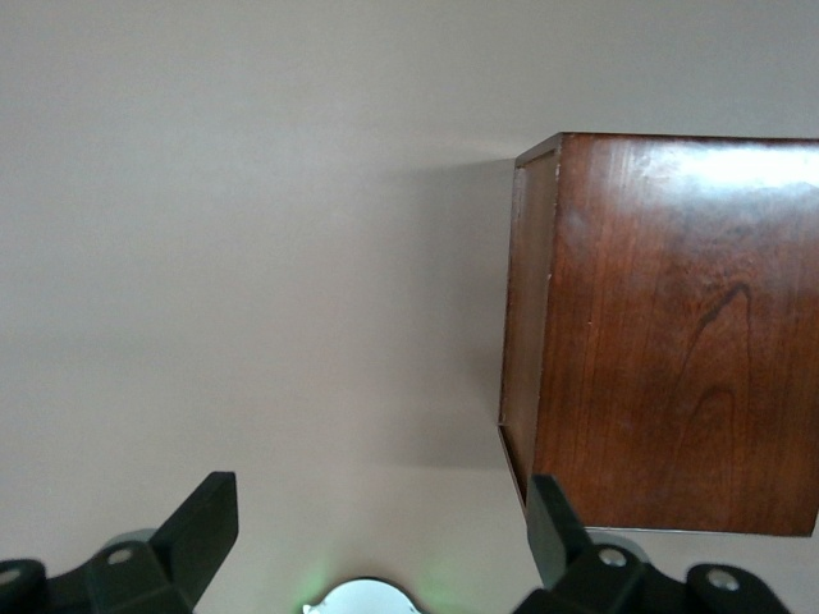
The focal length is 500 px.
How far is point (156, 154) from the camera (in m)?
0.60
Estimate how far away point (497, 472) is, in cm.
67.1
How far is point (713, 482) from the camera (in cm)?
43.8
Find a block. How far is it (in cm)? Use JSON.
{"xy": [660, 384], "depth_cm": 42.1}
